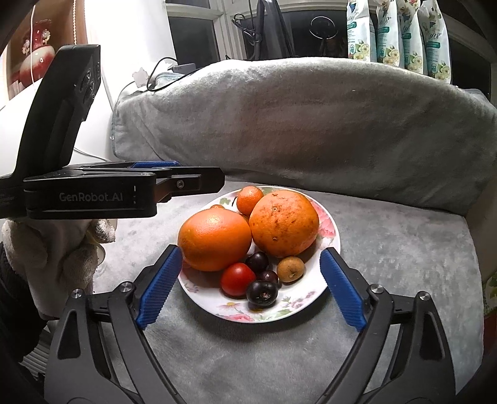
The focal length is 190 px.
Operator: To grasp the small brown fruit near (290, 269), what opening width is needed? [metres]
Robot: 0.027 m
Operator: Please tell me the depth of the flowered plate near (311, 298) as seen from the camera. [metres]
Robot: 0.137 m
